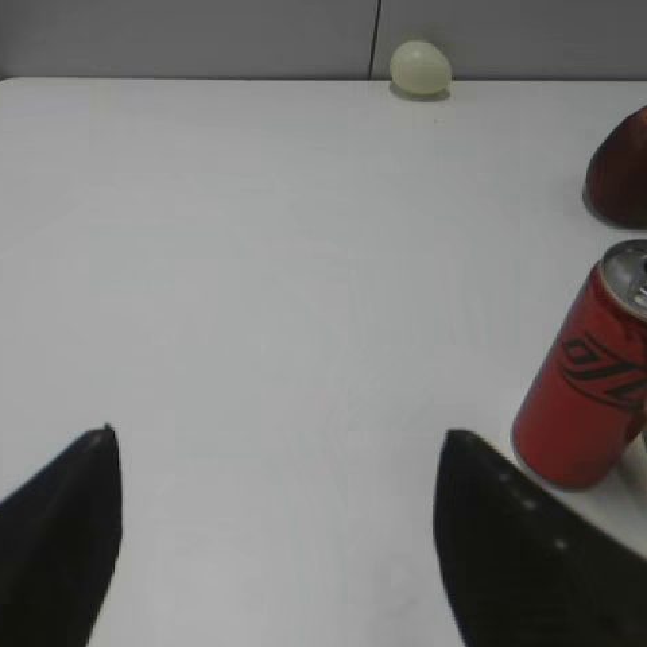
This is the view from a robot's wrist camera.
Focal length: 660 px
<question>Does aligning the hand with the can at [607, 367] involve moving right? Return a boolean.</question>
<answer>true</answer>
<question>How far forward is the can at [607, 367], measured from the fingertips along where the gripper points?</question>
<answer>6.4 in</answer>
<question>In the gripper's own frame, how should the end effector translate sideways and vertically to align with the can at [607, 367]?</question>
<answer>5.8 in right and 2.3 in down</answer>
